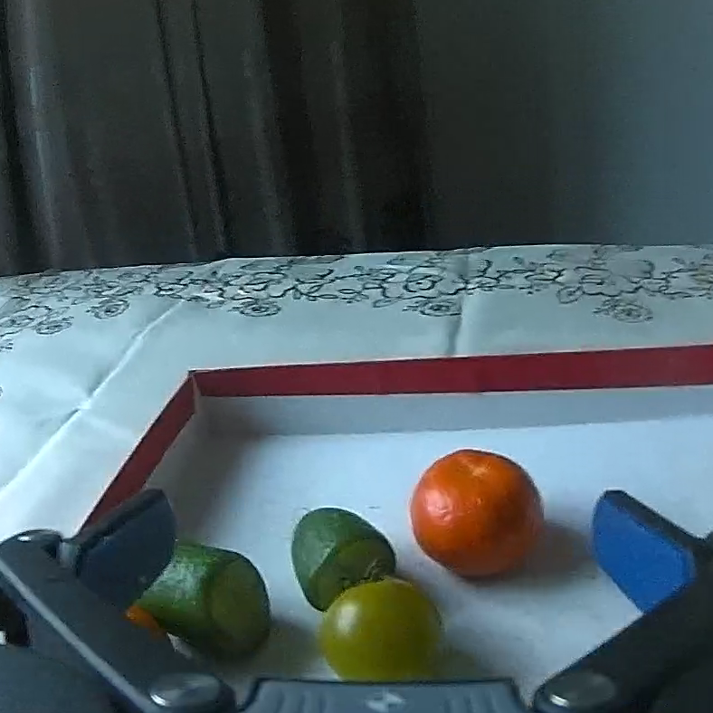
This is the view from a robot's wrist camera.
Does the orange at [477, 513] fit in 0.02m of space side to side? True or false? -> False.
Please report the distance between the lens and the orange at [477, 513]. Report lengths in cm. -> Roughly 20.9cm.
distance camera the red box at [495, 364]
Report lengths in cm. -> Roughly 29.5cm.
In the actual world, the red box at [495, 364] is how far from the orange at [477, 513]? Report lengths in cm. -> Roughly 9.9cm.
